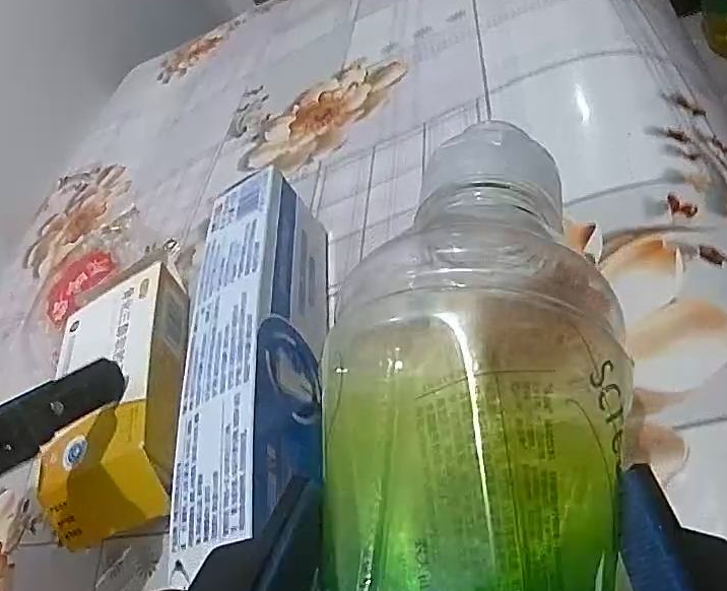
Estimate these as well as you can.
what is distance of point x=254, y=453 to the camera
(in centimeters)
The camera is separated from point x=254, y=453 by 16.9 cm.

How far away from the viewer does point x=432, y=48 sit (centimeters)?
The depth of point x=432, y=48 is 36.3 cm.

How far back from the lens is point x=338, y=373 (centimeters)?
The camera sees point x=338, y=373 at a depth of 12.2 cm.

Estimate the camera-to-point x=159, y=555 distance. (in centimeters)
The estimated depth of point x=159, y=555 from the camera is 23.1 cm.

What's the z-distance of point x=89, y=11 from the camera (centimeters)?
In camera coordinates, point x=89, y=11 has a depth of 79.4 cm.

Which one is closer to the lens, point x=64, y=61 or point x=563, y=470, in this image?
In the comparison between point x=64, y=61 and point x=563, y=470, the closer to the camera is point x=563, y=470.

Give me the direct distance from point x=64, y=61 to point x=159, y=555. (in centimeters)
The distance separating point x=64, y=61 and point x=159, y=555 is roughly 73.1 cm.

